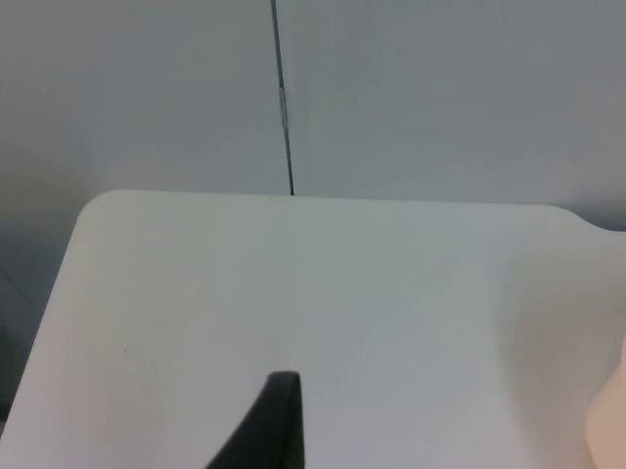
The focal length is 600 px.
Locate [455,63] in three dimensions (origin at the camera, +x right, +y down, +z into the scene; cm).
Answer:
(10.7, -14.0, 46.7)

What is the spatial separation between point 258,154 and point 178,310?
0.163 meters

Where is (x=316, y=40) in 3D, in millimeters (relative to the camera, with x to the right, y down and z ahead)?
(0, -155, 455)

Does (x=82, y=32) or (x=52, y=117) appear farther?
(x=52, y=117)

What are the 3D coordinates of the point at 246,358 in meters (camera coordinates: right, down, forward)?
(-0.061, 0.098, 0.521)

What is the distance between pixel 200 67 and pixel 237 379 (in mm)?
259

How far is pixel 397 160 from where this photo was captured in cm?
56.7

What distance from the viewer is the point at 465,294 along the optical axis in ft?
1.814

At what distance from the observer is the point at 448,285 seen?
55.9cm

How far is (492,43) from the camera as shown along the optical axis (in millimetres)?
449

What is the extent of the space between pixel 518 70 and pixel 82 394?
439 millimetres

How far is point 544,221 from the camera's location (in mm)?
600

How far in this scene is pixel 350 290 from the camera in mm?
558

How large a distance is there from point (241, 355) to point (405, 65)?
277 millimetres

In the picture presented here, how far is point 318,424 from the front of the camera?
48.6 centimetres

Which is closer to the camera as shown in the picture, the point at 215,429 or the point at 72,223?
the point at 215,429

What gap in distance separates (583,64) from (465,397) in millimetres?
278

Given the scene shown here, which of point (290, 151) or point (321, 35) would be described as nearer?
point (321, 35)

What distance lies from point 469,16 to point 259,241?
281mm

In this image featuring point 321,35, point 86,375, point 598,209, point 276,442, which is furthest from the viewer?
point 598,209

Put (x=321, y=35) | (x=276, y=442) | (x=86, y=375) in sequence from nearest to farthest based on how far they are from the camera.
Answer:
(x=276, y=442) → (x=321, y=35) → (x=86, y=375)

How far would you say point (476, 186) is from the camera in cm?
59.3

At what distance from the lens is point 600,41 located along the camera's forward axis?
1.453ft
